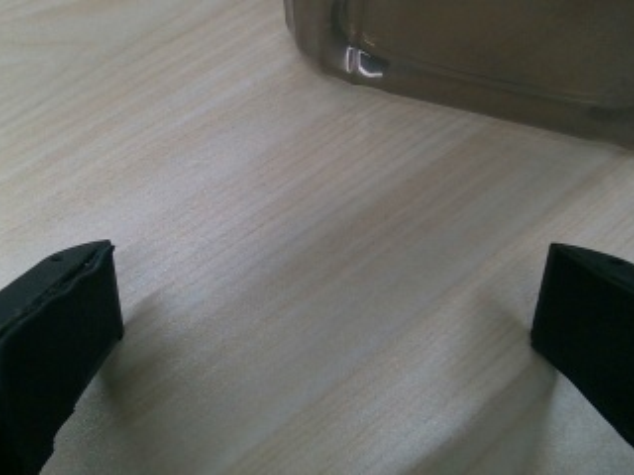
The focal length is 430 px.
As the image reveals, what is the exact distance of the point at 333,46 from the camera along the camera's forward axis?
13.8 centimetres

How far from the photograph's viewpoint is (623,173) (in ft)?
0.400

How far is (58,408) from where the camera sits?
0.064 meters

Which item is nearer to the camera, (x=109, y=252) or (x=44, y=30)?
(x=109, y=252)

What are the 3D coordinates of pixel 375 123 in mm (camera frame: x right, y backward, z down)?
(17, -125, -33)

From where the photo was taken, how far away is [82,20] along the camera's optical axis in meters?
0.137

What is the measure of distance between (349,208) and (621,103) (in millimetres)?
91

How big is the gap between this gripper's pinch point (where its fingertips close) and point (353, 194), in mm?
19

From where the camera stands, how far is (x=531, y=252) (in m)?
0.109

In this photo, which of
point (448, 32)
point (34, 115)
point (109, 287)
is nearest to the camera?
point (109, 287)

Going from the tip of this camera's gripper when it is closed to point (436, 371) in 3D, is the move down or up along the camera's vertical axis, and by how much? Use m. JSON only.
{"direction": "down", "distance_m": 0.023}

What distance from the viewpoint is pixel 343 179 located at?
0.379 ft

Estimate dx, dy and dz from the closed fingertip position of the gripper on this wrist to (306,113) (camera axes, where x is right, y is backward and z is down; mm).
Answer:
(-6, -12, -42)

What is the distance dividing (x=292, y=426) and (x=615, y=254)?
89 mm

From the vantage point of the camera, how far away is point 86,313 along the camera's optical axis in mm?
71

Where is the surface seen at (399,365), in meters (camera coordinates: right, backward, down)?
(0.018, -0.095, 0.028)

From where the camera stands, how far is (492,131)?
0.126 metres

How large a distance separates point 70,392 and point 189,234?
0.155 ft

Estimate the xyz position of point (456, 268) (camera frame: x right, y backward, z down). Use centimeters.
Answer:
(3.4, -10.6, 0.7)

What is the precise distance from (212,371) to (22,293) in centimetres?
4.2

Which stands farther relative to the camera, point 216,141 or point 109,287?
point 216,141

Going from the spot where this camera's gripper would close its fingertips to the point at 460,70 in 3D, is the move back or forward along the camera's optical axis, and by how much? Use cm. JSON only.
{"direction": "forward", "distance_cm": 2.3}

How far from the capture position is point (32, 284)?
6.6 cm

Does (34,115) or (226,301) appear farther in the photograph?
(34,115)

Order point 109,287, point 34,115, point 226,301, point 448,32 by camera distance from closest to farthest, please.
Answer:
point 109,287 < point 226,301 < point 34,115 < point 448,32

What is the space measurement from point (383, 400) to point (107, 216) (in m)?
0.080

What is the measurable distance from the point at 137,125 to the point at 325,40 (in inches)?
2.59
